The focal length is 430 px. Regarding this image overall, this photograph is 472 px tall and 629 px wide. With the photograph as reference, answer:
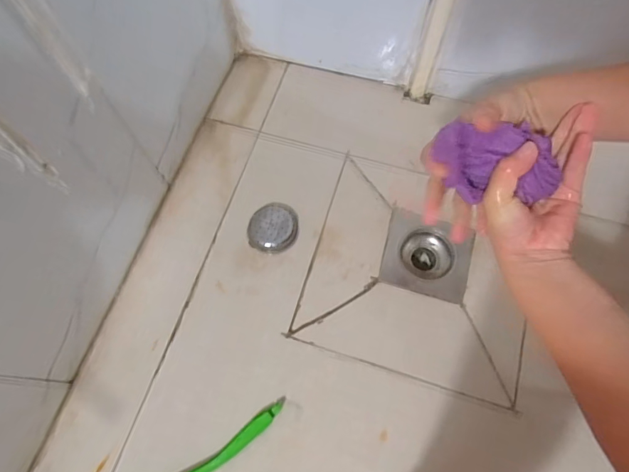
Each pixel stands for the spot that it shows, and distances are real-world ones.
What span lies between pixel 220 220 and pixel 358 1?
392 mm

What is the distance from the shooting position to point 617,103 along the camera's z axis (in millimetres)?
359

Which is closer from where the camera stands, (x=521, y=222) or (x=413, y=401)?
(x=521, y=222)

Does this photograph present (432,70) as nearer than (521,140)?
No

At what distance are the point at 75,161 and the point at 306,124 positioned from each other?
37.3 centimetres

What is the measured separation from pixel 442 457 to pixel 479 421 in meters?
0.07

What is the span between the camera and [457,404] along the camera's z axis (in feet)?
1.81

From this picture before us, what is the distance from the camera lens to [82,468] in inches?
20.72

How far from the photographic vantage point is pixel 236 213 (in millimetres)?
659

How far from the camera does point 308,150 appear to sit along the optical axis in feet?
2.31

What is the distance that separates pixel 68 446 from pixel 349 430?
0.35 metres

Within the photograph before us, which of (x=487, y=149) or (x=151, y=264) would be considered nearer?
(x=487, y=149)

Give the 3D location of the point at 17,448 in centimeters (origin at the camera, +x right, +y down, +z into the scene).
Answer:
(-33.4, 23.9, 48.6)

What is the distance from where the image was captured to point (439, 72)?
69.4cm

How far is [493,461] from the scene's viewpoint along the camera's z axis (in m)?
0.52

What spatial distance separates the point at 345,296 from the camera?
602mm

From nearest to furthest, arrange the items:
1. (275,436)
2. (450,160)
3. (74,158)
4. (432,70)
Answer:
(450,160), (74,158), (275,436), (432,70)

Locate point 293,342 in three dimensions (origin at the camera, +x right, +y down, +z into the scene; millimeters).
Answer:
(-28, 145, 580)

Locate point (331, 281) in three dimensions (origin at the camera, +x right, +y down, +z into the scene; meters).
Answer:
(0.024, 0.066, 0.613)

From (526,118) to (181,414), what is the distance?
1.742ft

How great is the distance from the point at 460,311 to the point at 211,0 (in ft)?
1.95

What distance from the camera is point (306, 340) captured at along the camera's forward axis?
58.1 centimetres

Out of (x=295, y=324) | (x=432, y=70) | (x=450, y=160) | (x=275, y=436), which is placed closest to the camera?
(x=450, y=160)
